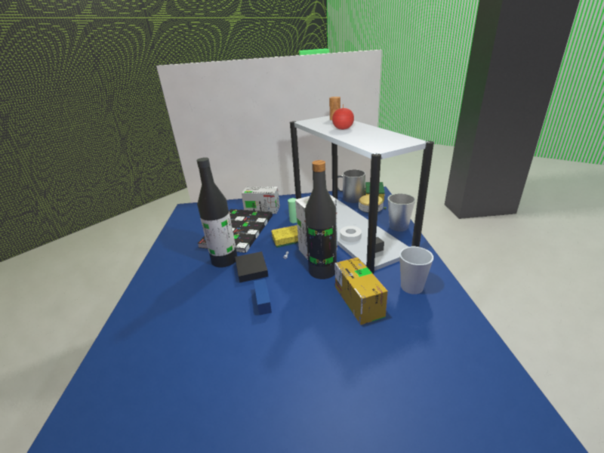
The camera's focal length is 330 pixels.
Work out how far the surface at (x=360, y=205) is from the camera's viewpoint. Approximately 115.5 centimeters.
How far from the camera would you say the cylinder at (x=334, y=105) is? Approximately 99.0 centimeters.
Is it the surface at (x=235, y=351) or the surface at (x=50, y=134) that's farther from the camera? The surface at (x=50, y=134).
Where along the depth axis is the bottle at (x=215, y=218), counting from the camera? Approximately 84.4 centimeters.
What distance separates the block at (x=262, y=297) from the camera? Approximately 75.3 centimeters.
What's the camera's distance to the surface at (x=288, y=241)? Approximately 98.9 centimeters.
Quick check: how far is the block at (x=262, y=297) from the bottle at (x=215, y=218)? Approximately 24.3 centimeters.
